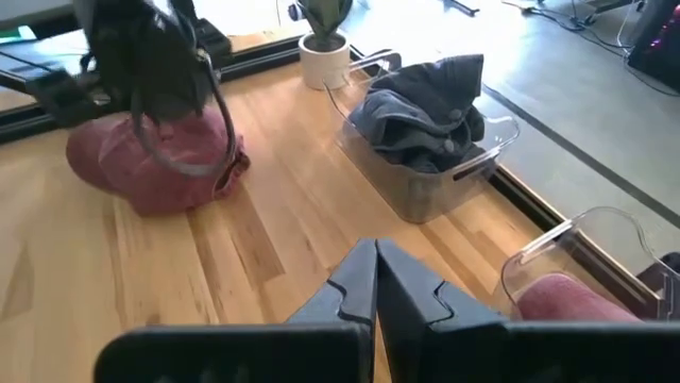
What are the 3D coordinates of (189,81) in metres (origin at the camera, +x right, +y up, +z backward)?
(-0.134, 0.095, -0.290)

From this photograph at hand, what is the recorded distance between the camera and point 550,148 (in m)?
1.834

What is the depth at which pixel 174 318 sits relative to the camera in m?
0.380

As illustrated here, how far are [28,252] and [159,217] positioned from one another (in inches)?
6.35

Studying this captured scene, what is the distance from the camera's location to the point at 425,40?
265.6 cm

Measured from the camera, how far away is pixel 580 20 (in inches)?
115.41

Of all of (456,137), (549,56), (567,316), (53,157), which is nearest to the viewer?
(567,316)

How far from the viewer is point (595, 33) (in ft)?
9.138

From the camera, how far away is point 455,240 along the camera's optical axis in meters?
0.447

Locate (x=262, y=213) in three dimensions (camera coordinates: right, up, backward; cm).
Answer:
(-11.7, -2.7, -47.8)

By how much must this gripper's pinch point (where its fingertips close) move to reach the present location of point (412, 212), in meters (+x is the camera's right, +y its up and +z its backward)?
(0.076, -0.006, -0.342)

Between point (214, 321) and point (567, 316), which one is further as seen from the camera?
point (214, 321)

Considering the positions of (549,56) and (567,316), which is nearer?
(567,316)

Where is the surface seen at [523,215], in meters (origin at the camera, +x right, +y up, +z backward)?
(0.243, -0.030, -0.470)

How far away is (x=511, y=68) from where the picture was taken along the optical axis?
2.414m

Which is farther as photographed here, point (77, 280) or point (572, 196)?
point (572, 196)

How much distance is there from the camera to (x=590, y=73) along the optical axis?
7.759 ft

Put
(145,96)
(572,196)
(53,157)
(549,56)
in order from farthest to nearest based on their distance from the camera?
(549,56)
(572,196)
(53,157)
(145,96)

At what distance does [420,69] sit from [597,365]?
47.5 cm

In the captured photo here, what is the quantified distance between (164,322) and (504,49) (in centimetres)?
290.6

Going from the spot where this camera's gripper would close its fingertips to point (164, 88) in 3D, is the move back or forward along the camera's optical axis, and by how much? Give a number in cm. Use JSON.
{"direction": "forward", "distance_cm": 17.1}

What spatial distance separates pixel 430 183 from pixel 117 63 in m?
0.316

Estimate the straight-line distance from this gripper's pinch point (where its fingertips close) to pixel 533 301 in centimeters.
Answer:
30.1

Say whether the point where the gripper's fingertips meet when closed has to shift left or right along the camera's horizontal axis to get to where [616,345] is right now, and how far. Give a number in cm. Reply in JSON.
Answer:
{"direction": "right", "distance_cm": 1.7}

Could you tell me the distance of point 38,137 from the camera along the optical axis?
591 mm

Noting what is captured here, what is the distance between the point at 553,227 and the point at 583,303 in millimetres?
134

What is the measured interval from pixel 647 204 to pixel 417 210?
1.720 m
